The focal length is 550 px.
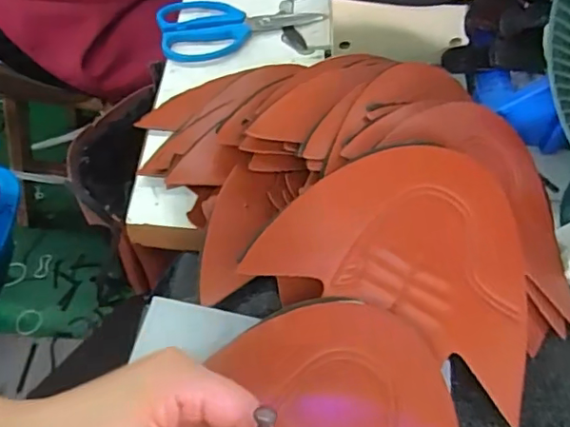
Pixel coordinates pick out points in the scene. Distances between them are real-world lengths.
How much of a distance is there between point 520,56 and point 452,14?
7.3 centimetres

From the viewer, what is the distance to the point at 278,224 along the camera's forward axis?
373 millimetres

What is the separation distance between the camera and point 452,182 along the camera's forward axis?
15.44 inches

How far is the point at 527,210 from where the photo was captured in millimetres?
442

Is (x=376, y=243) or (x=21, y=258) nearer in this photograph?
(x=376, y=243)

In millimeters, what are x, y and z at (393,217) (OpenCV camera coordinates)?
(74, 2, 381)

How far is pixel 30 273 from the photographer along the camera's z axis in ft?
4.033

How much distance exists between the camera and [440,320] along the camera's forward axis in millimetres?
364

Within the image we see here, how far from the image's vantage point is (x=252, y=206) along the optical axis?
419mm

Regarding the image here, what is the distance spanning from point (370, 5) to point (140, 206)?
0.272 m

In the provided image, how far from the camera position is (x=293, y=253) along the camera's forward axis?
36.9 centimetres

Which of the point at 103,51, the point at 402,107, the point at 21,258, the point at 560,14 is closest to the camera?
the point at 560,14

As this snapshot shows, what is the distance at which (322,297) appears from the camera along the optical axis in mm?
365

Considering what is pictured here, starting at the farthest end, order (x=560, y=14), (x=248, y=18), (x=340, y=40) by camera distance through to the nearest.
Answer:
(x=248, y=18)
(x=340, y=40)
(x=560, y=14)

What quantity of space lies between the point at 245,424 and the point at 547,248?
0.298m

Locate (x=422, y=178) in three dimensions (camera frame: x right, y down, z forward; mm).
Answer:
(97, -25, 388)

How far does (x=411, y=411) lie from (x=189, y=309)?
0.501 feet

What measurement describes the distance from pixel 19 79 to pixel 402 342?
0.781 m

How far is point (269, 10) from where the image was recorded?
24.06 inches

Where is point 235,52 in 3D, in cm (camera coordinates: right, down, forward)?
(-5.2, -17.0, 57.2)

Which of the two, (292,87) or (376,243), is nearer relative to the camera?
(376,243)

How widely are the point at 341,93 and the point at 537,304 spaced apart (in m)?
0.210

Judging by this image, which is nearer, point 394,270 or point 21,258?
point 394,270
